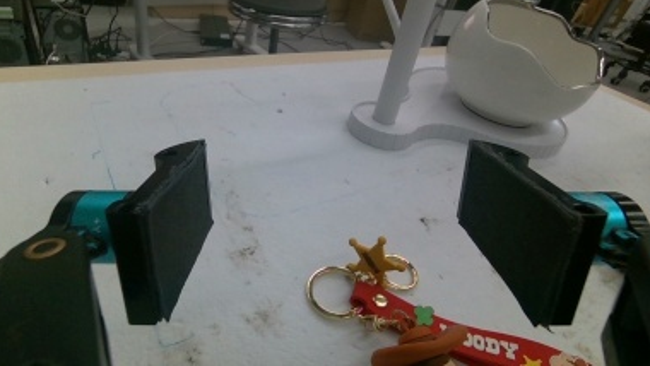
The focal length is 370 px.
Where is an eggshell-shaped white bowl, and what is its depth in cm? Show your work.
Location: (522, 69)
Opposite edges: (457, 27), (581, 102)
Span in the image = √((581 - 457)² + (102 - 27)²) = 145 px
True span ≈ 12.3 cm
Depth = focal length · true span / span in the image = 370 · 12.3 / 145 = 31.4 cm
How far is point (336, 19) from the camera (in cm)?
286.7
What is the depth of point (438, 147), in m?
0.329
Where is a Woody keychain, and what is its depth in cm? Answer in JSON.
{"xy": [435, 339], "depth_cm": 14.3}
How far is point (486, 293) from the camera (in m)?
0.205
